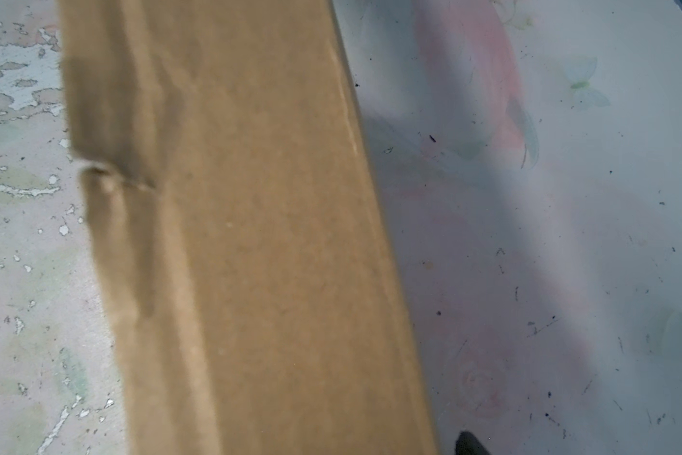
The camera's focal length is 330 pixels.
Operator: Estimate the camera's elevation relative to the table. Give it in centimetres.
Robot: 23.3 centimeters
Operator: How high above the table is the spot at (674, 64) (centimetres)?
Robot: 0.0 centimeters
